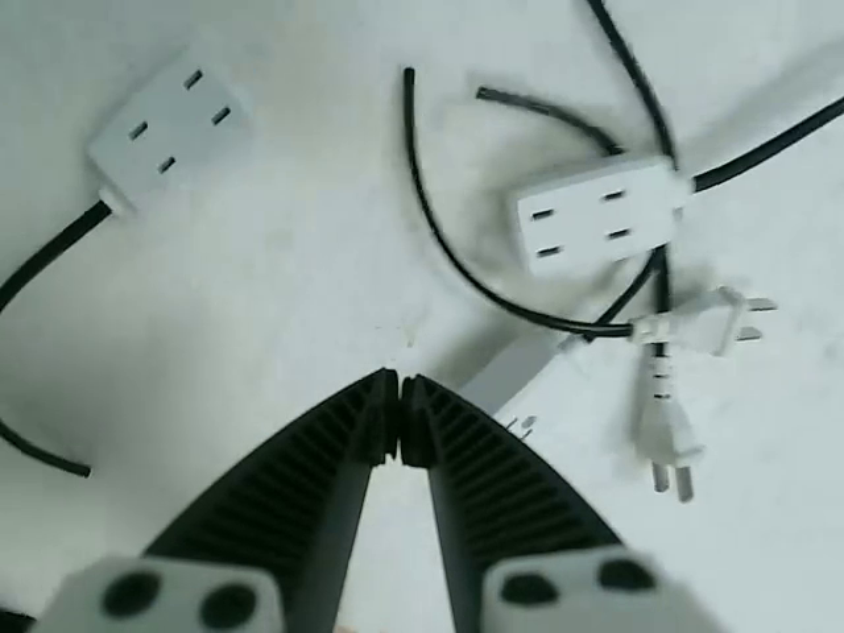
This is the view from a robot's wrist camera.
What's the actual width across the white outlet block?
1.2 in
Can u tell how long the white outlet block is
2.3 in
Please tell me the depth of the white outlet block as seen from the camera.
7.2 in
